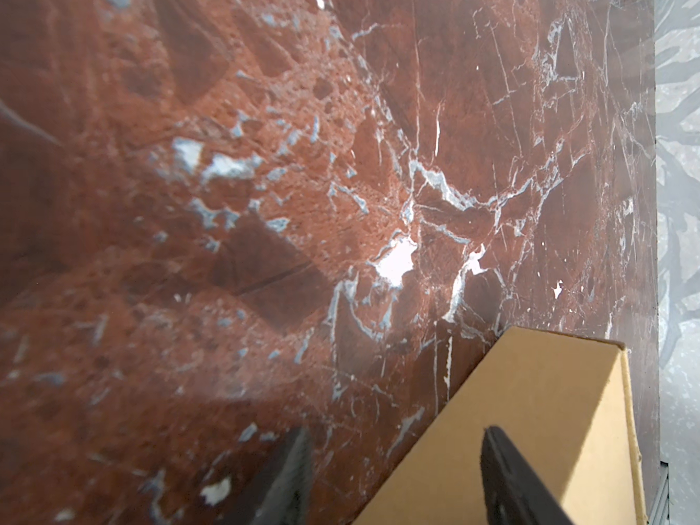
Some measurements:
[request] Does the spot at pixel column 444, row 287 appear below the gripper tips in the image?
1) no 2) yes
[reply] 1
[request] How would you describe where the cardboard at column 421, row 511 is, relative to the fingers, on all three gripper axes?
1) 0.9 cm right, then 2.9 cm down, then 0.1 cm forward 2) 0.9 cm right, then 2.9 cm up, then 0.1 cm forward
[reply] 1
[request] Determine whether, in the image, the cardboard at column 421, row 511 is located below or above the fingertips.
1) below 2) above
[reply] 1
